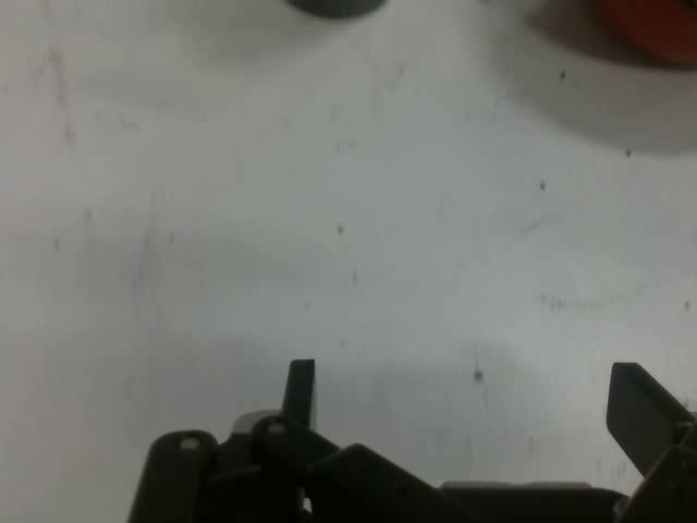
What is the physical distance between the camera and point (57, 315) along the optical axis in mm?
248

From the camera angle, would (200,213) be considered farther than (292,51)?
No

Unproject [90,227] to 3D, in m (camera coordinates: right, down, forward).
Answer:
(-0.104, -0.014, 0.267)

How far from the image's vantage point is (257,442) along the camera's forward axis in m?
0.125

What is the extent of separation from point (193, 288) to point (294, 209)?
0.054 m

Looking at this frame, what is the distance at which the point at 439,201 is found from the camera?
0.932 feet

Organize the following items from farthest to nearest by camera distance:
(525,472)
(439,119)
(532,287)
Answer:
(439,119) → (532,287) → (525,472)

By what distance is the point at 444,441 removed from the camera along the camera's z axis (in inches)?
9.23

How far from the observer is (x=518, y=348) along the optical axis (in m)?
0.253

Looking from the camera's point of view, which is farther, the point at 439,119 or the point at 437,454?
the point at 439,119

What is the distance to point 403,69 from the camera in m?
0.320

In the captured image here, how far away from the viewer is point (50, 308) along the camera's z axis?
249 mm

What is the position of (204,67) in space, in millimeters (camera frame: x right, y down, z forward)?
(-68, -91, 312)

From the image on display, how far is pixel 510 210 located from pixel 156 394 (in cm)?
16.2

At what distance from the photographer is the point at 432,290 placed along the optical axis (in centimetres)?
26.3

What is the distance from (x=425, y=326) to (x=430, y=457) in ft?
0.162

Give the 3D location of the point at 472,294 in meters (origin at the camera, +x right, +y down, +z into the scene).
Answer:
(0.049, 0.014, 0.263)

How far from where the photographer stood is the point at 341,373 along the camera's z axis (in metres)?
0.244

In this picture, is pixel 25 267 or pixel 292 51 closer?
pixel 25 267

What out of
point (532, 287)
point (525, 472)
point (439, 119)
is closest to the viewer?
point (525, 472)

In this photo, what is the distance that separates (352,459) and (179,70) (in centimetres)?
24.6

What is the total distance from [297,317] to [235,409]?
0.041 metres

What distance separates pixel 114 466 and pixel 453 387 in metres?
0.121
